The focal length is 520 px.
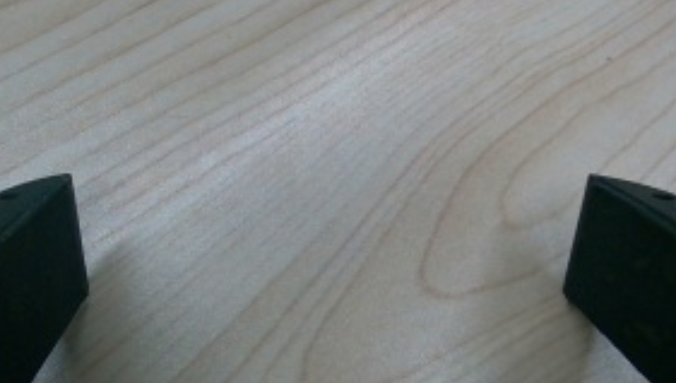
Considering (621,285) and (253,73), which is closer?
(621,285)

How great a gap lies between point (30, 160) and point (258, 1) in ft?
0.23

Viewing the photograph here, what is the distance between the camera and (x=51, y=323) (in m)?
0.08

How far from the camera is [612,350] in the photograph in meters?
0.11

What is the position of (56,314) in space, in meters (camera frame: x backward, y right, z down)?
(-0.077, -0.044, 0.019)

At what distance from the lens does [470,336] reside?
105mm

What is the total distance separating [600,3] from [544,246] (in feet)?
0.25

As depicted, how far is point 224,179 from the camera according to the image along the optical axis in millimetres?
114

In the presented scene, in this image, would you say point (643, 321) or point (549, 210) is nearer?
point (643, 321)

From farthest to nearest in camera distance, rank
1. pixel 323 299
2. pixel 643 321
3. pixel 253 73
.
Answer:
pixel 253 73 → pixel 323 299 → pixel 643 321

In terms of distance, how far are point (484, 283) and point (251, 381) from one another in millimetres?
51

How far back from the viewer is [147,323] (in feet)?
0.32

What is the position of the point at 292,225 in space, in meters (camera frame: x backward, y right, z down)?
(-0.111, -0.010, 0.007)

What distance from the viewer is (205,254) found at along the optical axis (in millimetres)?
106

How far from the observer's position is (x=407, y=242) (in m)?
0.11

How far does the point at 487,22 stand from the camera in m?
0.14

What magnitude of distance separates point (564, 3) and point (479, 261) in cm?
8.2

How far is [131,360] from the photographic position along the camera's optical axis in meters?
0.10

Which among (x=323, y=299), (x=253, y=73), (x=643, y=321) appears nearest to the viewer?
(x=643, y=321)

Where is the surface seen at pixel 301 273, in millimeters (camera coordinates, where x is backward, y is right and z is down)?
(-107, -8, 17)

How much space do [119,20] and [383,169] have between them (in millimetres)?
78

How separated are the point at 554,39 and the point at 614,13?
0.84 inches

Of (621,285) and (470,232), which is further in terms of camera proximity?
(470,232)
